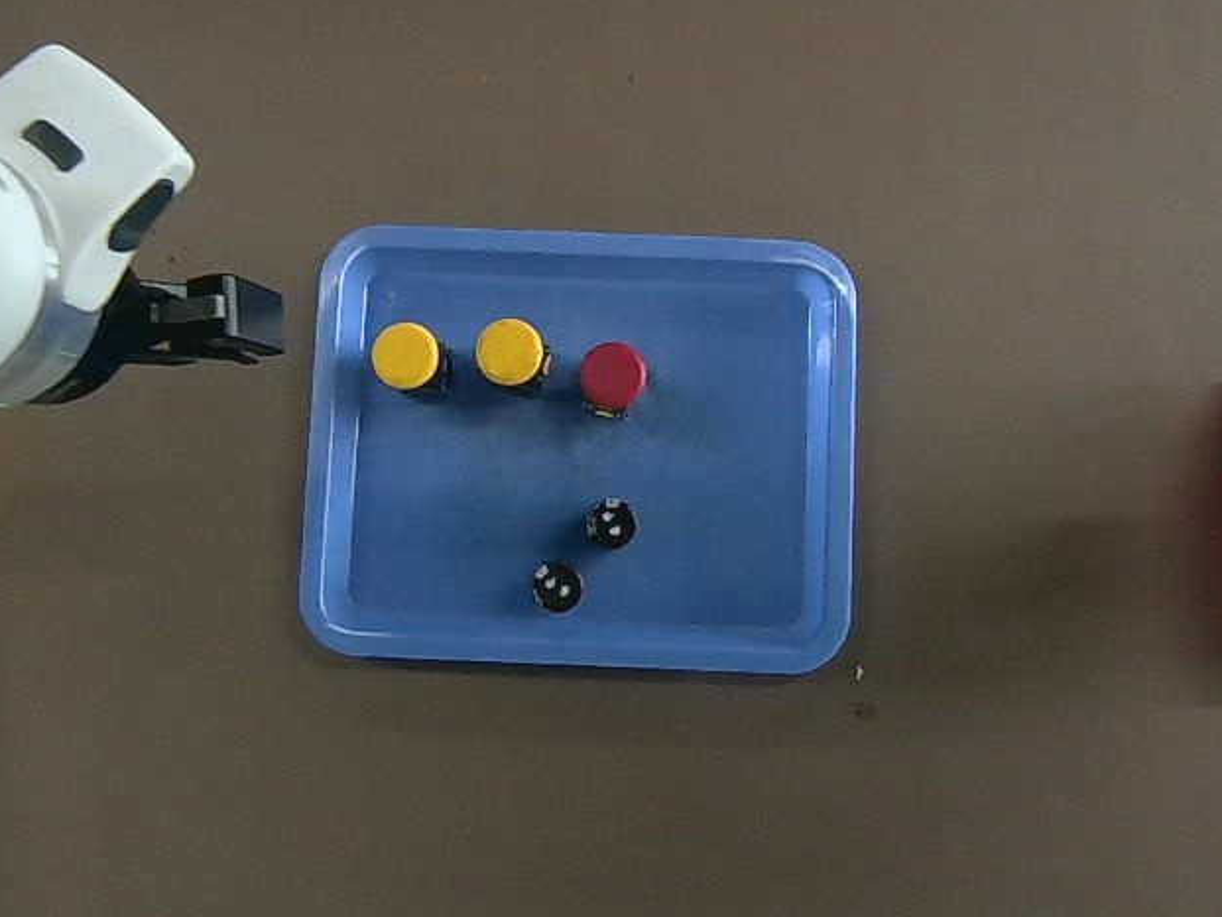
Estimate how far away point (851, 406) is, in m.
0.833
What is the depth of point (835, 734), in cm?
83.5
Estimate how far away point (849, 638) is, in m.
0.827
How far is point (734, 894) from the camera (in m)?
0.819
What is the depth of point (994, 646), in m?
0.841
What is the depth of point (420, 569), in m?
0.842
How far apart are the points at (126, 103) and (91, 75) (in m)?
0.016
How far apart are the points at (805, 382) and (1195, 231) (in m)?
0.274
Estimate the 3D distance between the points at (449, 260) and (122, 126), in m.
0.392
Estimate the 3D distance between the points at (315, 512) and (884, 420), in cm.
35.9
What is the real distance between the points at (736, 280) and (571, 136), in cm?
14.5
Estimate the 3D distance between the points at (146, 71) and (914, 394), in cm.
53.9
